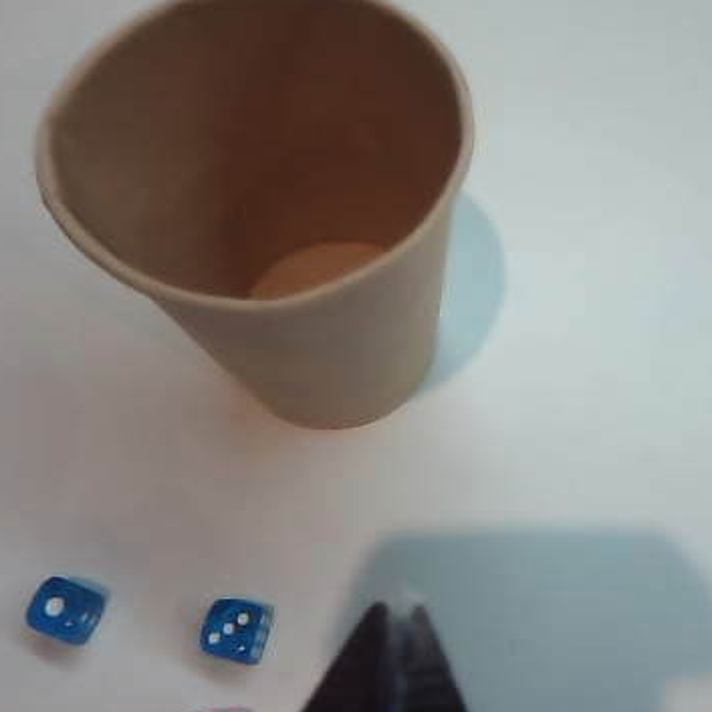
the tan paper cup seen at [255, 152] ahead of fingertips along the gripper's axis - 0.13 metres
required fingertip move to reach the die seen at [236, 626] - left 0.05 metres, down 0.09 metres, forward 0.06 metres
side shift to align with the tan paper cup seen at [255, 152] - left 0.05 metres
